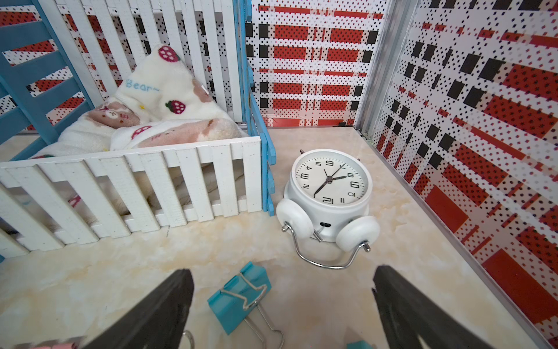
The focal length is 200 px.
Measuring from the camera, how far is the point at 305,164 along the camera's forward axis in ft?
0.886

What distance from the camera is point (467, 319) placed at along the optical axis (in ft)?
0.600

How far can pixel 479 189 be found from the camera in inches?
10.98

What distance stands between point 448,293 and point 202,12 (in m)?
0.502

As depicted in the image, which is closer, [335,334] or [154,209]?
[335,334]

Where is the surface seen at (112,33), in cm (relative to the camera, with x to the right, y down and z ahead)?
(-28.2, -21.5, 32.6)

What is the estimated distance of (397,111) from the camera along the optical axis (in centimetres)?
42.7

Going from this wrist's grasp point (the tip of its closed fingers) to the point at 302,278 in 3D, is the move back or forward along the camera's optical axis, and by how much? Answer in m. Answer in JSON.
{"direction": "forward", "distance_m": 0.109}

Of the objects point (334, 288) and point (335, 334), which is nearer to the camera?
point (335, 334)

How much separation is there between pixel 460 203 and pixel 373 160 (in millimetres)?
141

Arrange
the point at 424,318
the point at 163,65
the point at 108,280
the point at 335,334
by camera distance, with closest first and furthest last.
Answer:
the point at 424,318
the point at 335,334
the point at 108,280
the point at 163,65

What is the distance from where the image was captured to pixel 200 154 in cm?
19.7

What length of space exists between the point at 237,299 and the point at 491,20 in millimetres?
432

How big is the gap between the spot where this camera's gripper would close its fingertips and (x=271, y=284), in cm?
11.8

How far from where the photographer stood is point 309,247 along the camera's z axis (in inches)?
9.08

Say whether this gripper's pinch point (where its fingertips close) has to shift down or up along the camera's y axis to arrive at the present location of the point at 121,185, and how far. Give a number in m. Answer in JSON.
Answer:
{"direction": "up", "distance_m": 0.038}

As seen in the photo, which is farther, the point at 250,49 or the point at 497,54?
the point at 250,49

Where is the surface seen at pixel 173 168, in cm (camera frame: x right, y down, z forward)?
(-11.3, -0.3, 20.6)

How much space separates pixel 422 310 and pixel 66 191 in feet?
0.937

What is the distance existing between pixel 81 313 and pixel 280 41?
0.469 meters

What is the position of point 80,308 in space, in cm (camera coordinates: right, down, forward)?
(-18.0, 11.5, 17.6)

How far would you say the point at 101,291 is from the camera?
0.186 m

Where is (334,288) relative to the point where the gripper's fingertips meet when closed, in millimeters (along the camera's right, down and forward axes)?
(54, 60, 104)

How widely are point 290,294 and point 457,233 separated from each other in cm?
29.9

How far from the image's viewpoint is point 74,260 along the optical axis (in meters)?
0.207

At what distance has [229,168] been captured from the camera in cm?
21.4

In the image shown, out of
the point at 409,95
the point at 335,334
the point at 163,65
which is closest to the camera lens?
the point at 335,334
